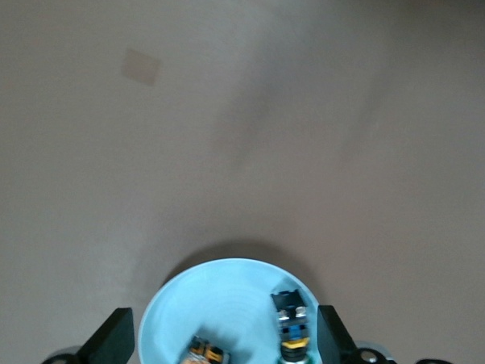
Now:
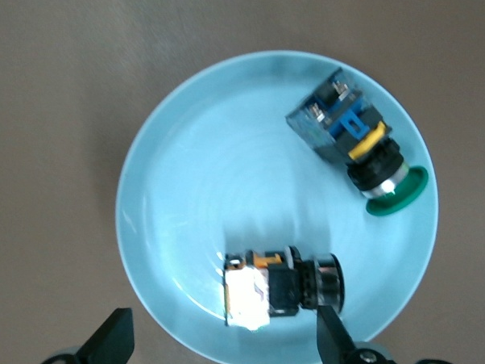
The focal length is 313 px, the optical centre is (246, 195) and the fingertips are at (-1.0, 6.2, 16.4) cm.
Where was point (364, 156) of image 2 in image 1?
[289, 348]
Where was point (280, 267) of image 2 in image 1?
out of view
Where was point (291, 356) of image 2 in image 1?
out of view
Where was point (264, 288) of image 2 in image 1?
out of view
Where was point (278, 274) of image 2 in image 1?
out of view
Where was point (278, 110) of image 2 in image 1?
[269, 287]
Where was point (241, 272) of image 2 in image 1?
[196, 356]
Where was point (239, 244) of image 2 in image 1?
[204, 334]
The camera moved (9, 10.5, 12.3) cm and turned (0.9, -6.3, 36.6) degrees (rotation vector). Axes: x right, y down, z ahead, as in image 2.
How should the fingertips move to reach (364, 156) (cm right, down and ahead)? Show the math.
Match in image 1: (289, 348)
Lens distortion: small
With the camera's turn undone = (289, 348) rotated by (-0.9, 6.3, -36.6) degrees = (412, 290)
Parallax in y = 290 - 156 = 134 px
Pixels from centre = 290 - 195 = 95 px
Depth = (focal length * move down - pixels from centre * move ahead) / parallax = (313 * 10.5 - 95 * 12.3) / 134 = (3286.5 - 1168.5) / 134 = 2118 / 134 = 15.8 cm
Right of the camera = (x - centre x) * depth / focal length = (364 - 246) * 15.8 / 313 = 6.0 cm
Down from the camera = (y - centre y) * depth / focal length = (156 - 195) * 15.8 / 313 = -2.0 cm
Offset = (right, down, depth) - fingertips = (6.0, -2.0, 15.8) - (-1.0, 6.2, 16.4) = (7.0, -8.2, -0.6) cm
Between the fingers? no
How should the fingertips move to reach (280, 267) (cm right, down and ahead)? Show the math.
Match in image 1: out of view, so can't triangulate
Estimated depth: about 17.2 cm
Right of the camera = (x - centre x) * depth / focal length = (280 - 246) * 17.2 / 313 = 1.9 cm
Down from the camera = (y - centre y) * depth / focal length = (267 - 195) * 17.2 / 313 = 4.0 cm
Offset = (right, down, depth) - fingertips = (1.9, 4.0, 17.2) - (-1.0, 6.2, 16.4) = (2.9, -2.2, 0.8) cm
Between the fingers? no
